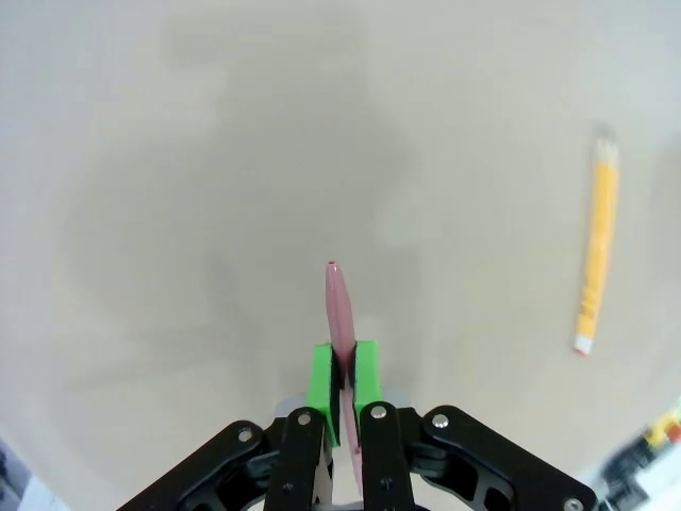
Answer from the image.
Query: Can you tell how far the pen @ 337,303 is from the camera?
Result: From the viewpoint of this photo, the pen @ 337,303 is 13.8 cm away.
Query: Which lies at a shorter distance from the camera: pixel 665,231 or pixel 222,23?
Result: Of pixel 665,231 and pixel 222,23, the one in front from the camera's view is pixel 222,23.
Query: How far into the scene is pixel 570,205, counting from the camera?
Result: In this image, the depth of pixel 570,205 is roughly 18.8 cm.
